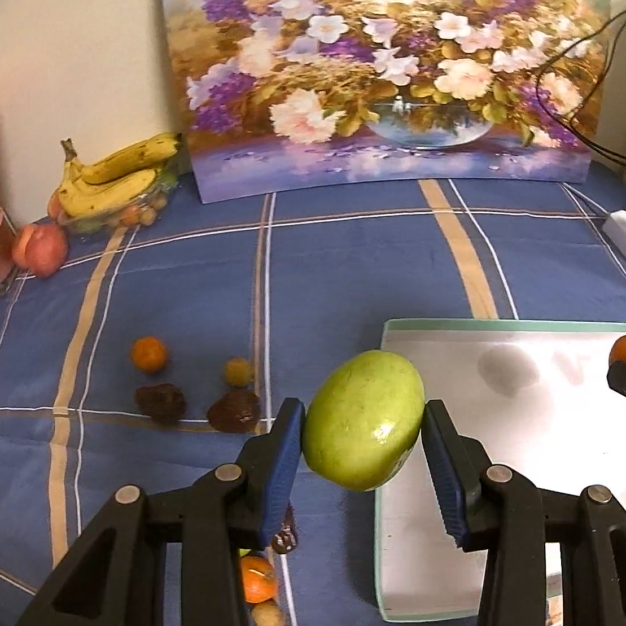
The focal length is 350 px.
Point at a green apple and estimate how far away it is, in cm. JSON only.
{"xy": [364, 418], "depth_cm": 9.8}
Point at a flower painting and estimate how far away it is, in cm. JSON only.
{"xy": [332, 49], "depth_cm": 30.3}
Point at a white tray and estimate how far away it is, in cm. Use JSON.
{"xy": [524, 388], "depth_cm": 27.2}
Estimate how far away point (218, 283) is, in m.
0.34
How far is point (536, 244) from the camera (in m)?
0.36
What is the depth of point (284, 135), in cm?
37.0
